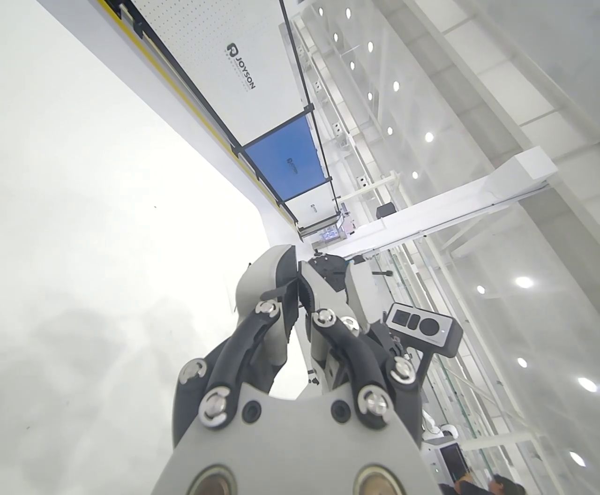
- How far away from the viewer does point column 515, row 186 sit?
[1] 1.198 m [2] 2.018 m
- 2
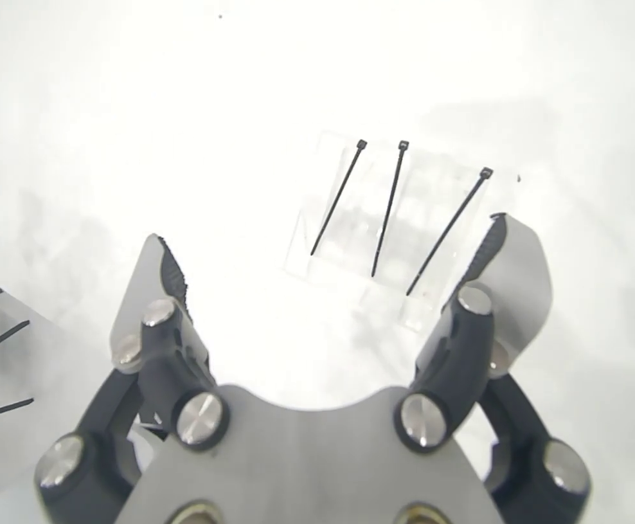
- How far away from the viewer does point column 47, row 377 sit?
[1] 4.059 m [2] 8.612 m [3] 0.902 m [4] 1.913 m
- 4
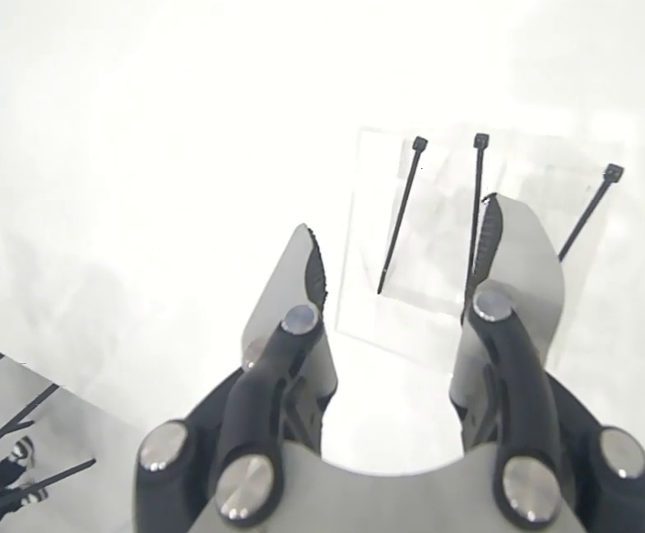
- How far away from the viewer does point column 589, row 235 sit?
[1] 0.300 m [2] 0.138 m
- 2
